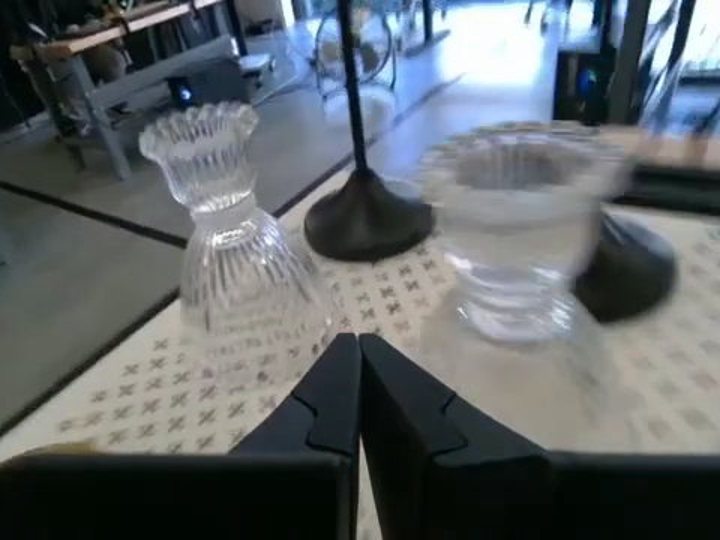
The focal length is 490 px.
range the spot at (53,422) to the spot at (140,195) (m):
3.04
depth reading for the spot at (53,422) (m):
0.18
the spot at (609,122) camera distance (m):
1.68
